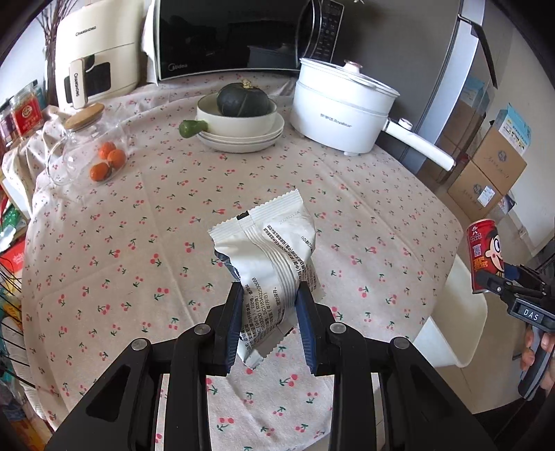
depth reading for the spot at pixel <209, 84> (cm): 39.1
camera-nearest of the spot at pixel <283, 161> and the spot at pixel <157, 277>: spot at pixel <157, 277>
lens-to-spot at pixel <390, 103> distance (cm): 33.6
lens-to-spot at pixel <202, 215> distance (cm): 27.1
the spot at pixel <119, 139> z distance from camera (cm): 32.5
